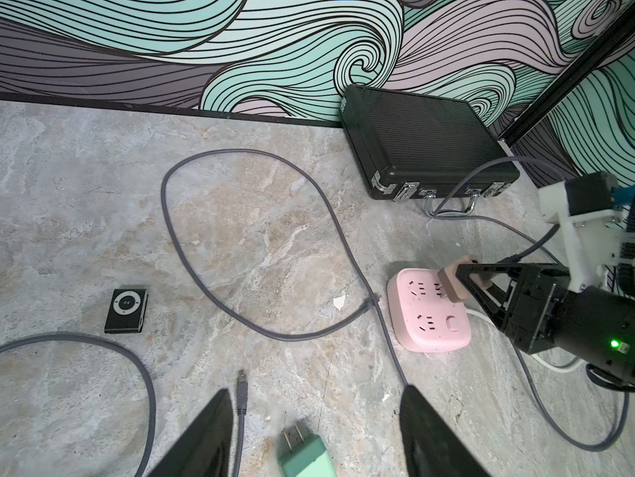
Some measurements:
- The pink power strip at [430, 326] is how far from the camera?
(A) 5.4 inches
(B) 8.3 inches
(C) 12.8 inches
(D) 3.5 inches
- (C)
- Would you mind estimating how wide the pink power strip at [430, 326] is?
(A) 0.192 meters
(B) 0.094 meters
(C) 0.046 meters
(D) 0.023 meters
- (B)
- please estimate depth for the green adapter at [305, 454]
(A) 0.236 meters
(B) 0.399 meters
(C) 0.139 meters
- (A)
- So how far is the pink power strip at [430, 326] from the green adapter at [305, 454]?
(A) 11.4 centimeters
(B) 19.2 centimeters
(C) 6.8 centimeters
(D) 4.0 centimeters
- (B)
